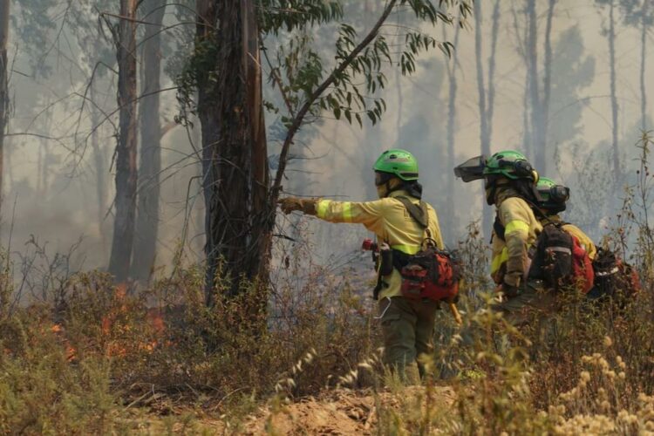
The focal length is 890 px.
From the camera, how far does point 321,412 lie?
5262mm

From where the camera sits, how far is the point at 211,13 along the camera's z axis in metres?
7.34

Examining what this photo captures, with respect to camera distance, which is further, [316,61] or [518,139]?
[518,139]

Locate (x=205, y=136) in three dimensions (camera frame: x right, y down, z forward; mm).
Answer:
(-1096, -734, 8023)

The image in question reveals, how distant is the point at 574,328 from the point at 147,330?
11.6ft

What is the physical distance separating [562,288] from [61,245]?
113 feet

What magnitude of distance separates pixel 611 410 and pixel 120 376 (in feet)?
11.2

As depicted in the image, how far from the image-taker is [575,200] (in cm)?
4903

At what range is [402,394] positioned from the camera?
402 cm

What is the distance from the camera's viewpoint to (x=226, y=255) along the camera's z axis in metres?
6.93

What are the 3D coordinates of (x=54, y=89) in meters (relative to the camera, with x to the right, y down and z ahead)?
(-16.39, -7.73, 53.56)

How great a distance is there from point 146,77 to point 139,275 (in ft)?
21.1

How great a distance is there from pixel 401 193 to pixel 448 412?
115 inches

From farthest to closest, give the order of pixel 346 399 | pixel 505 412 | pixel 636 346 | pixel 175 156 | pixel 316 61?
pixel 175 156
pixel 316 61
pixel 346 399
pixel 636 346
pixel 505 412

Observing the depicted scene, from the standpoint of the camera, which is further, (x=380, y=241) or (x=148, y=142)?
(x=148, y=142)

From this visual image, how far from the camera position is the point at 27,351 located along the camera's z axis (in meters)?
4.95

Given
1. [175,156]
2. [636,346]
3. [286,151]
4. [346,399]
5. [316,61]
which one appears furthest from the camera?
[175,156]

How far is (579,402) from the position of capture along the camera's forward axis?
3666 mm

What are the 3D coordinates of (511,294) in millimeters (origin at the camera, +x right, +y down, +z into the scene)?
(1352, 559, 6531)

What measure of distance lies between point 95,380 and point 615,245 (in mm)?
3551

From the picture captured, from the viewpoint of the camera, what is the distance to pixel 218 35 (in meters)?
7.11

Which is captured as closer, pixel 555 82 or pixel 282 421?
pixel 282 421

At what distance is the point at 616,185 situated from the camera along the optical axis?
150ft
